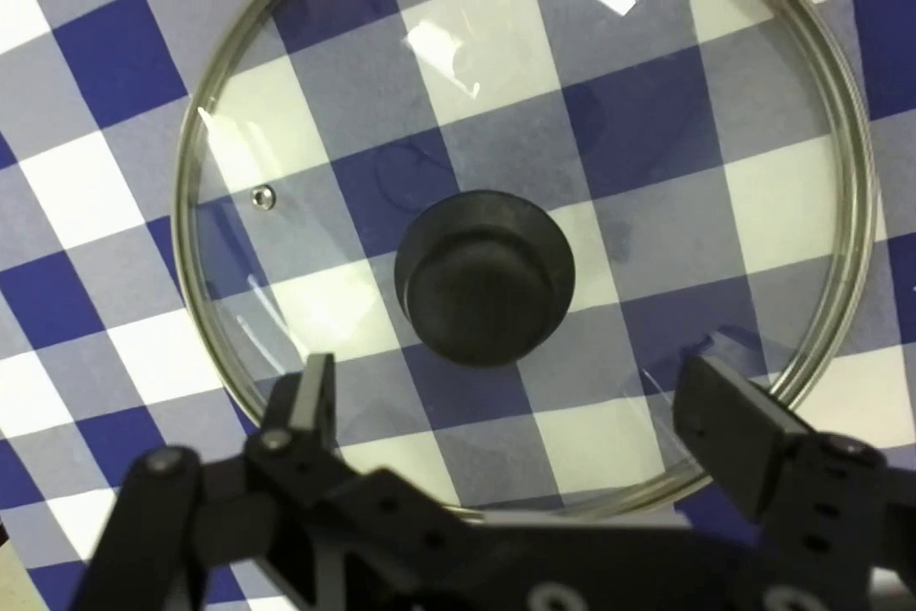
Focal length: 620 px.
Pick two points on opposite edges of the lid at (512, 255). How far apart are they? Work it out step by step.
Physical span: about 25.1 cm
Edge pixels: (177, 255), (867, 255)
Apparent span = 867 - 177 = 690 px
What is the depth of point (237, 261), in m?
0.263
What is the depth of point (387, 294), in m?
0.254
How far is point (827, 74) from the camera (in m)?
0.193
